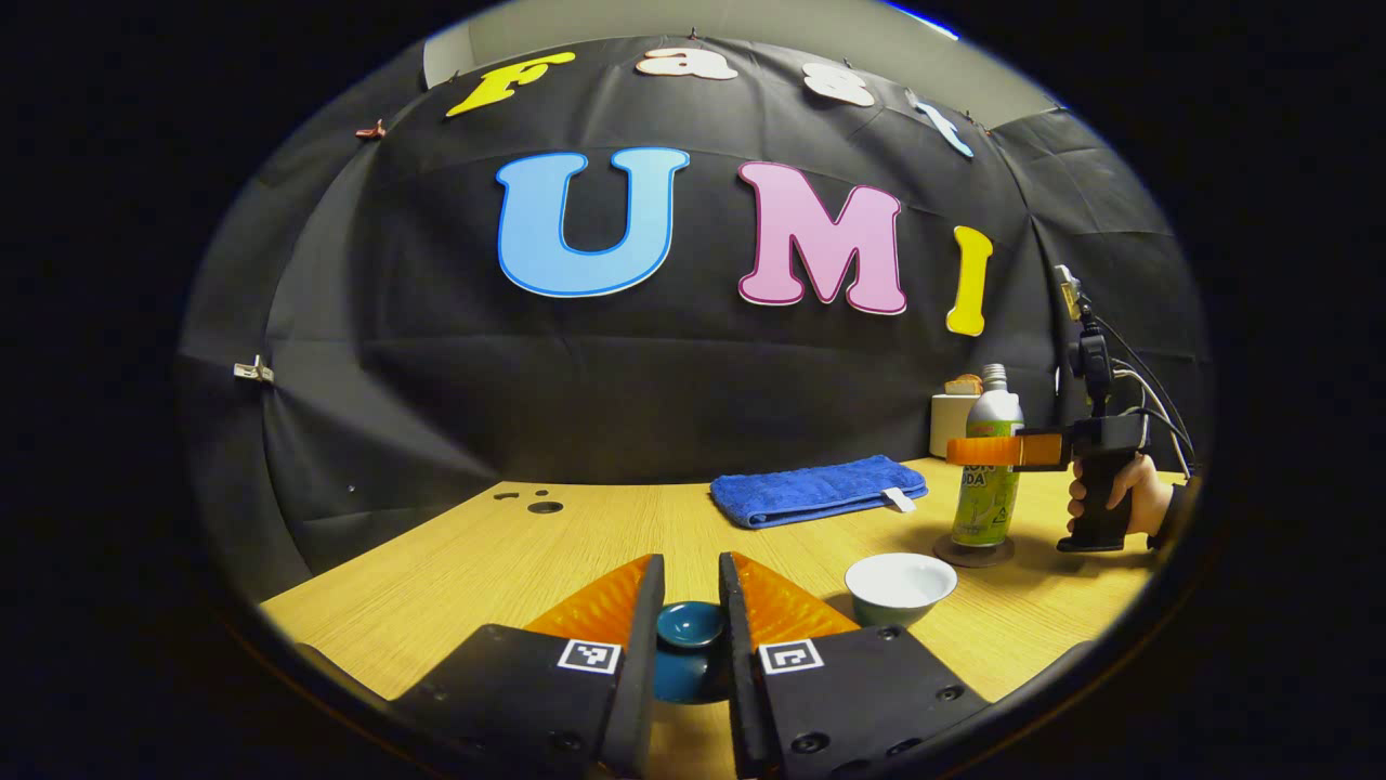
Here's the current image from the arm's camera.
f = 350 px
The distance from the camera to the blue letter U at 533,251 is 45.7 centimetres.
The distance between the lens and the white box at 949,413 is 62.2 centimetres.
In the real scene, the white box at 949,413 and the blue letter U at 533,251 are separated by 89.4 centimetres, point to point.
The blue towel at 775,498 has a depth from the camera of 45.0 centimetres.
